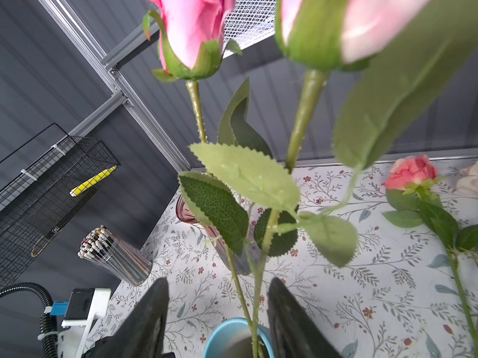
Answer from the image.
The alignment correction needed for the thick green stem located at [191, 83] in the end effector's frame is 2 cm left and 8 cm up.
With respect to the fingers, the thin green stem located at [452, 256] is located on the right.
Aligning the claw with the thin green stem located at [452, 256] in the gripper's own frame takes 35 cm right and 15 cm down.
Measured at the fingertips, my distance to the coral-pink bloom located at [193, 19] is 13 cm.
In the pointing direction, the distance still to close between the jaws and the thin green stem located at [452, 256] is 16 cm.
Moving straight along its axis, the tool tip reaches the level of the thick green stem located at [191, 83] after 8 cm.
